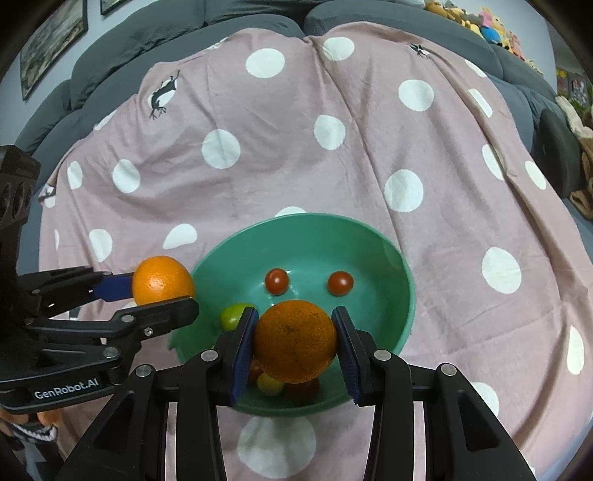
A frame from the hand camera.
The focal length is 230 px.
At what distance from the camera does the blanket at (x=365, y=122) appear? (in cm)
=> It's 32.9 centimetres away.
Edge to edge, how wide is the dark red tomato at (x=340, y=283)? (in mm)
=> Maybe 28 millimetres.
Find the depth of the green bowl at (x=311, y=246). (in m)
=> It's 0.260 metres away.
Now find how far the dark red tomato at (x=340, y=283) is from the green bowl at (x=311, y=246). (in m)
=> Roughly 0.054 metres.
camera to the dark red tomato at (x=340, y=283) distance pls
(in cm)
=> Around 23.9 centimetres.
